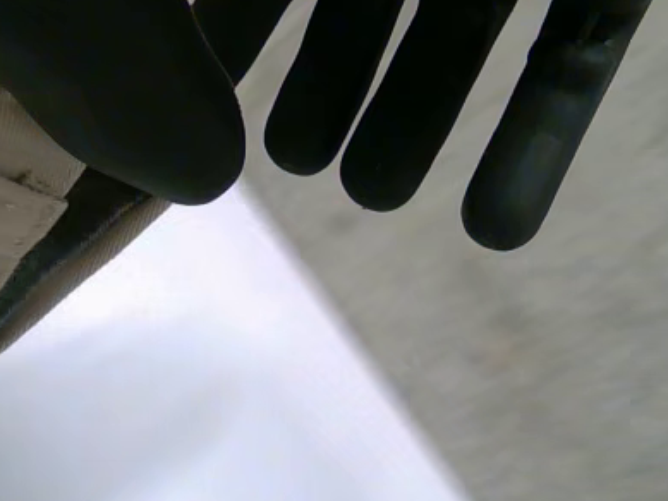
Between the point at (421, 498) and the point at (323, 457), the more distant from the lens is the point at (421, 498).
Along the camera's viewing axis, the point at (644, 364) is 66.9 cm out.
The point at (411, 465) appears at a camera distance of 70.8 cm.
In this image, the depth of the point at (509, 258) is roughly 69.3 cm.
